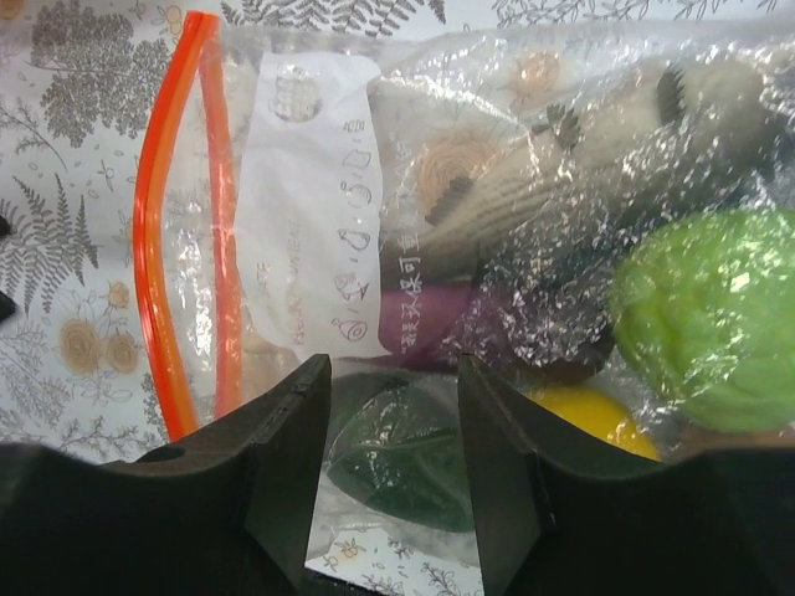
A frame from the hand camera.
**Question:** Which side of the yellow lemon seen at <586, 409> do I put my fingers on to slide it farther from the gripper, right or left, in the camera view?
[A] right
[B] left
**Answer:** B

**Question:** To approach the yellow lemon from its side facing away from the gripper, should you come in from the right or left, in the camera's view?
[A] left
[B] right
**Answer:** B

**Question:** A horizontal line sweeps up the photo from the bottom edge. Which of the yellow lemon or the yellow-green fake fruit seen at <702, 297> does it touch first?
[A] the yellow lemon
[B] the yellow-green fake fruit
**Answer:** A

